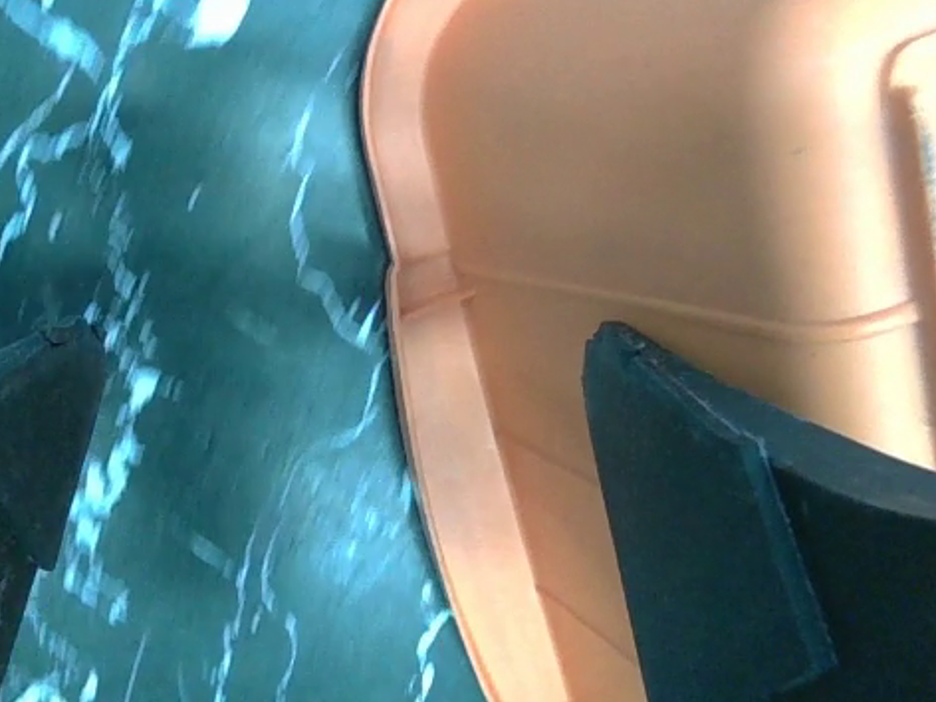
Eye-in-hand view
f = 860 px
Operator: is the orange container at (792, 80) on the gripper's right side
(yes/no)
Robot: Yes
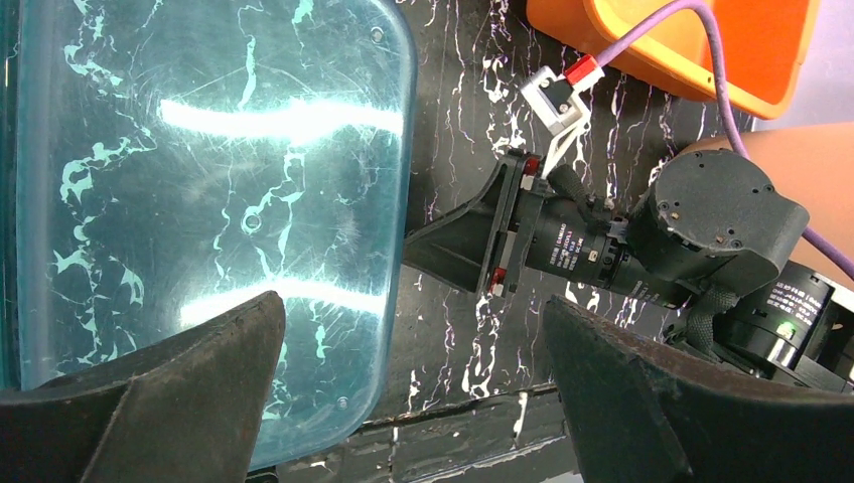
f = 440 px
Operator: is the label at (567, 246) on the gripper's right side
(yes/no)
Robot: Yes
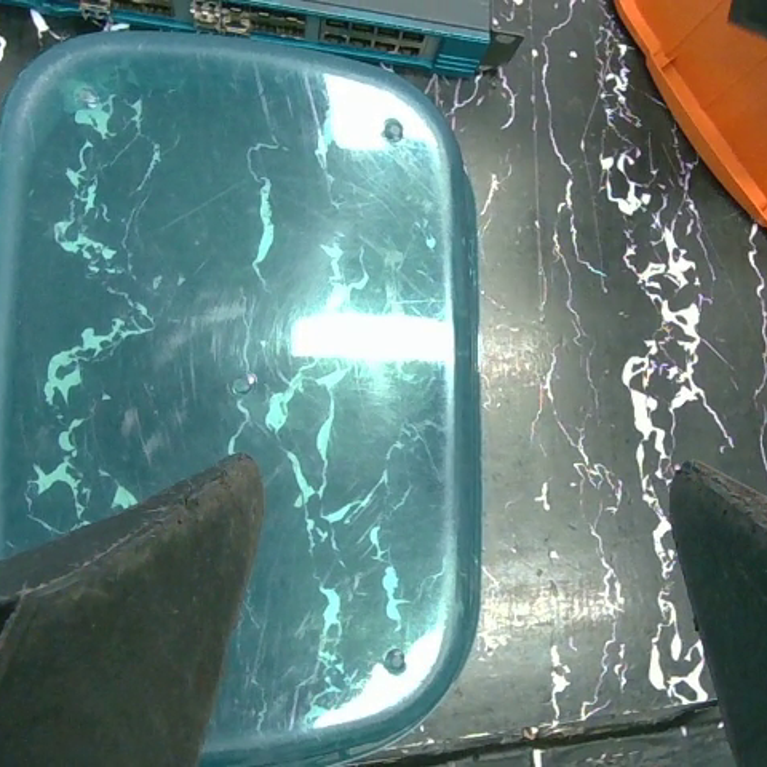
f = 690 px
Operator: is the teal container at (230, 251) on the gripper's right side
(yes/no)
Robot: No
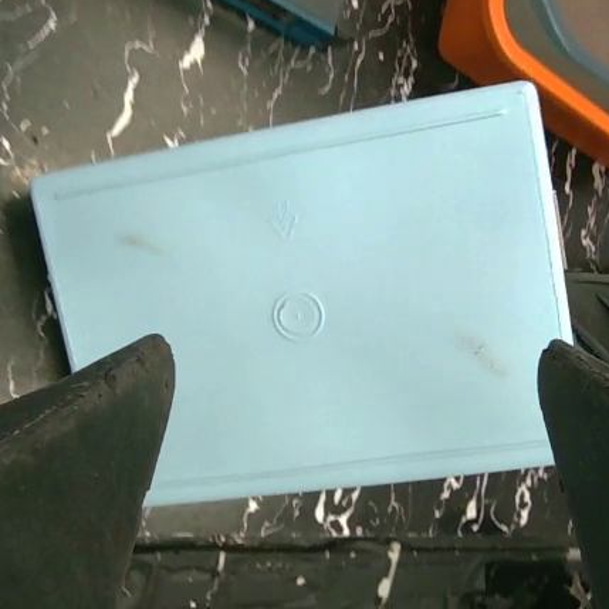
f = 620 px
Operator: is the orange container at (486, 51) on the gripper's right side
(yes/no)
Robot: Yes
